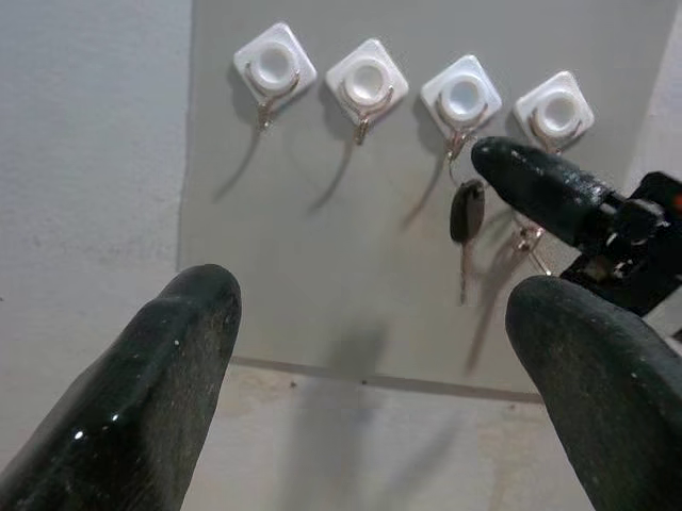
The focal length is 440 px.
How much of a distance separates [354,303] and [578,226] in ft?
0.523

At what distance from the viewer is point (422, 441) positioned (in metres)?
0.329

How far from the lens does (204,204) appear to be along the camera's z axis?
0.286m

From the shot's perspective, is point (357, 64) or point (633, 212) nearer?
point (633, 212)

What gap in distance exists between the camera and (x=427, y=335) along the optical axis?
0.309 m

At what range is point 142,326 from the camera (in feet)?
0.230

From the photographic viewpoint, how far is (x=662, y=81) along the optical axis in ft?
0.906

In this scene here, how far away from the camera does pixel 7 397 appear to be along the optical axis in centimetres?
31.5

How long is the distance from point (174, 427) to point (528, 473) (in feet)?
1.150

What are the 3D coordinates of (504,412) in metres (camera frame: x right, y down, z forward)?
(0.121, 0.118, 0.324)

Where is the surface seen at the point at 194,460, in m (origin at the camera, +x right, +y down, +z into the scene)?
(-0.027, 0.037, 0.077)

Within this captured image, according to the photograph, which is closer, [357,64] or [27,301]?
[357,64]

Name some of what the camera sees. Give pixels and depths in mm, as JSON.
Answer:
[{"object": "black-headed key", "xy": [466, 213], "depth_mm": 234}]

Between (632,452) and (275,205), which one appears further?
(275,205)

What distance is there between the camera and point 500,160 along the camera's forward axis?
0.652 ft

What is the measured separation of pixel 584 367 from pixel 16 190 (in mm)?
336

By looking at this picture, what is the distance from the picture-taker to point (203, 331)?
7.6 cm

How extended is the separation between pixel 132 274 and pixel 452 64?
252mm
